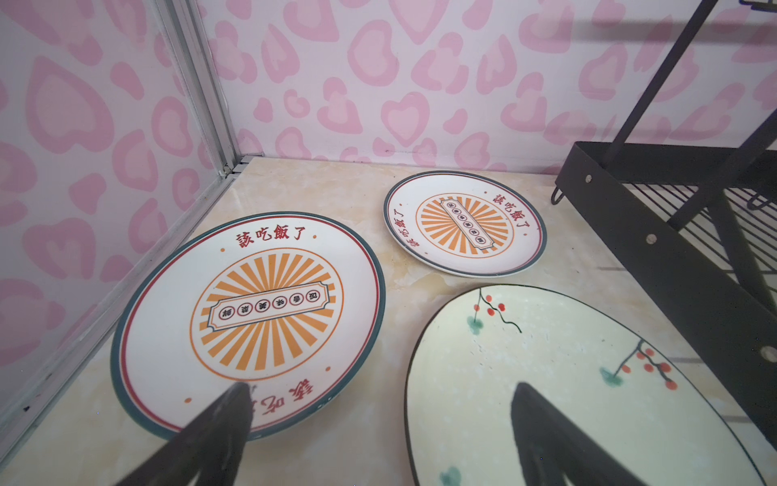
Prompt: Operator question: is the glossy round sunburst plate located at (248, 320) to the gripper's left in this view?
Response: Yes.

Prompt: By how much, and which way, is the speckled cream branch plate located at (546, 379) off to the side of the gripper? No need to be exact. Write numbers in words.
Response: Right by twelve centimetres.

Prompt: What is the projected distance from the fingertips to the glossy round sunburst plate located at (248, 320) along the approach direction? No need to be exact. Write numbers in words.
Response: Eleven centimetres.

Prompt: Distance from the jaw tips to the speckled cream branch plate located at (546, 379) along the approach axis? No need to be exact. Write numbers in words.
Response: Seven centimetres.

